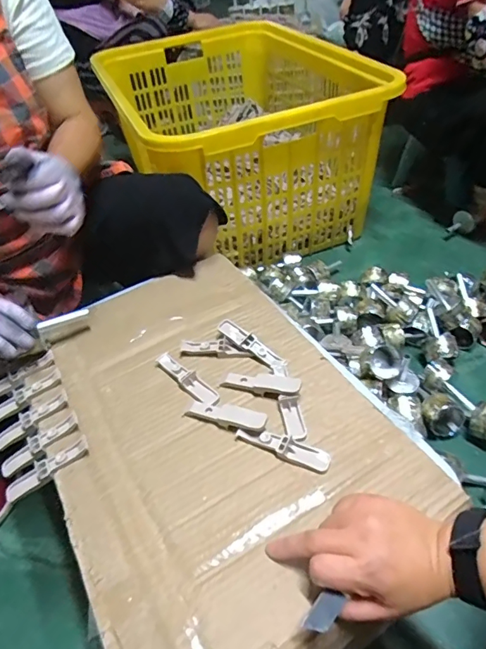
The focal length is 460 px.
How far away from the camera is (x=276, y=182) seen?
1.085 m

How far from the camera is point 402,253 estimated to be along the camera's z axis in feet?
4.066

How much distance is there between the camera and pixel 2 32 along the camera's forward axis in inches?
24.60

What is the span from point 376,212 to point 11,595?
4.022ft

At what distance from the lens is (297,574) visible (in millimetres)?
392

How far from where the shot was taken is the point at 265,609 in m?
0.378

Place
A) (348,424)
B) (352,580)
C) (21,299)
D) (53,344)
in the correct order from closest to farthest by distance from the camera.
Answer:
1. (352,580)
2. (348,424)
3. (53,344)
4. (21,299)

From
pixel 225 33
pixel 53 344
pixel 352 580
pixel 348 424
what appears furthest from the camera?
pixel 225 33

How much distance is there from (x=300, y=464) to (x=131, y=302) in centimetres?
36.0

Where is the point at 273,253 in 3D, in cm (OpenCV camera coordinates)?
(7.6, -18.0, 116.5)

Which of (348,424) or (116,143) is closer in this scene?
(348,424)

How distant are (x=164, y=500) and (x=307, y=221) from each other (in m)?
0.878

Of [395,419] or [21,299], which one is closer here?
[395,419]

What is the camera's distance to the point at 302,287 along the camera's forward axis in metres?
1.078

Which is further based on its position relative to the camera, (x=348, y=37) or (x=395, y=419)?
(x=348, y=37)

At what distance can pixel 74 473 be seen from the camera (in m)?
0.488

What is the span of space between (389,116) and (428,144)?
0.146 m

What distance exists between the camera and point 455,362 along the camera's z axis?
907 millimetres

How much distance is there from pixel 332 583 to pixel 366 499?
0.245 ft

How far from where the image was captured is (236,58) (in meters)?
1.583

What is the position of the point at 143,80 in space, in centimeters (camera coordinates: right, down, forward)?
(-32.6, -80.1, 151.9)

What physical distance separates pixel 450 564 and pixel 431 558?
0.55 inches

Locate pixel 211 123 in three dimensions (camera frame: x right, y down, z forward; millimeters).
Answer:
(-115, -737, 1698)
